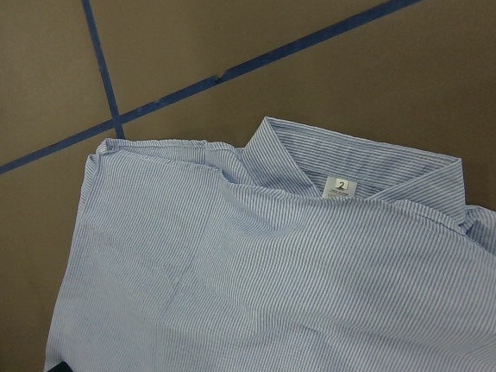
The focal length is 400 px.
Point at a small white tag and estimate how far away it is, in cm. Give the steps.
Position in the image: (336, 187)
Edge pixels: (324, 186), (353, 192)
Size in pixels = sqrt((353 - 324)^2 + (192 - 186)^2) = 30 px
Physical size: about 2.5 cm
Distance from the camera = focal length * physical size / size in pixels = 400 * 2.5 / 30 = 33.3 cm
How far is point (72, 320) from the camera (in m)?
0.435
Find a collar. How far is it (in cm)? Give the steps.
Position in the image: (285, 148)
Edge pixels: (245, 147), (464, 195)
Size in pixels = sqrt((464 - 245)^2 + (195 - 147)^2) = 224 px
Physical size: about 17.9 cm
Distance from the camera = focal length * physical size / size in pixels = 400 * 17.9 / 224 = 32.0 cm
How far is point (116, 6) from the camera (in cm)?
41.6
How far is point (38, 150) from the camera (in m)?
0.469
